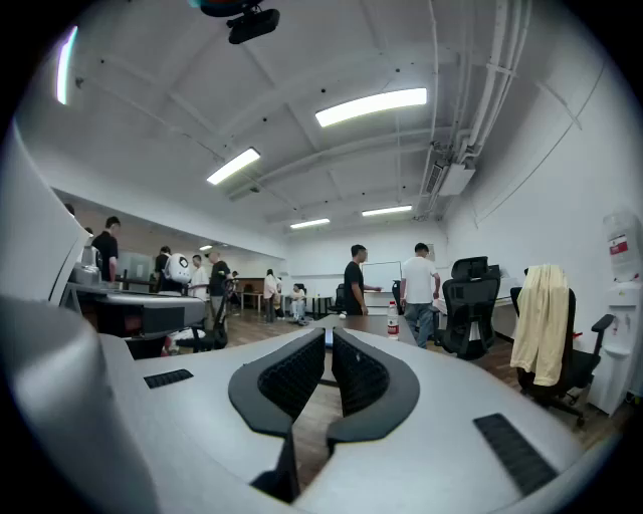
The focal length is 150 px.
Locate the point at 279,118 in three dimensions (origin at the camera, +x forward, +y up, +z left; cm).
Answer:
(187.6, 217.4, 81.2)

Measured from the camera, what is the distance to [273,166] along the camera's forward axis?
2887 millimetres

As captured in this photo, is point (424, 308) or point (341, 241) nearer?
point (424, 308)

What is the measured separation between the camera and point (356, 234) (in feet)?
16.656

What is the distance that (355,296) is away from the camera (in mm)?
1871

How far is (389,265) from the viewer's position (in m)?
4.325

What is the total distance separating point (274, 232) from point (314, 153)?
340.9 cm

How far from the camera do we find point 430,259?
3.999 metres

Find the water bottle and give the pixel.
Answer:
(393, 319)

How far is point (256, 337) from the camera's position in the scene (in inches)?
103.54

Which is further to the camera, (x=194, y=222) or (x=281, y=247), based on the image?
(x=281, y=247)

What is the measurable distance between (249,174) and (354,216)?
10.303 feet

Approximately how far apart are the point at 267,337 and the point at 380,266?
3518 millimetres

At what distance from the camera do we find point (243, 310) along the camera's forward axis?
207.45 inches

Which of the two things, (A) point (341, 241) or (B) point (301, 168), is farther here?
(A) point (341, 241)

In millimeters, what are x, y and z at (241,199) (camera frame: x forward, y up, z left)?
(3792, 1565, 2517)

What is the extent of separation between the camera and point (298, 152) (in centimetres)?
257.4

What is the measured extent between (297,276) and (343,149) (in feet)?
14.628
